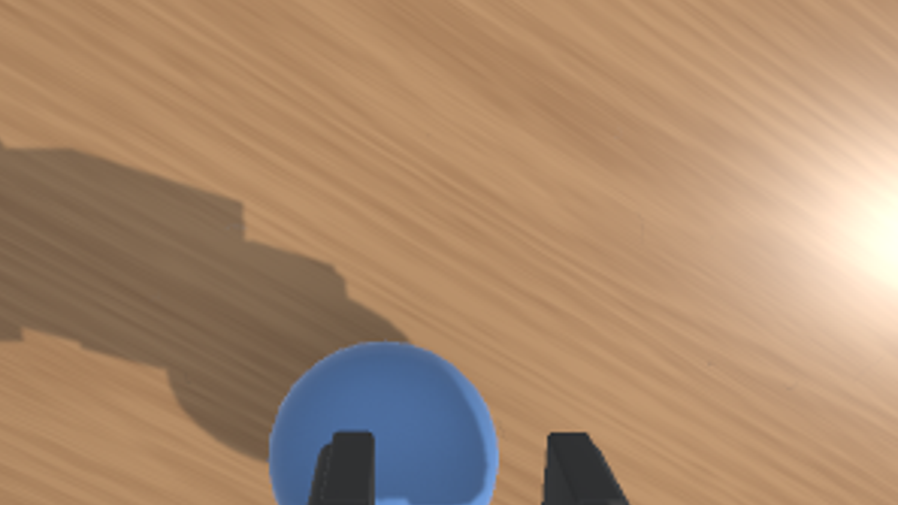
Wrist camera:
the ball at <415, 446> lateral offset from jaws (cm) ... left: 0.7
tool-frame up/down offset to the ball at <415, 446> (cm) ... up: 0.4
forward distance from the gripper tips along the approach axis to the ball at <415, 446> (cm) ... 1.1
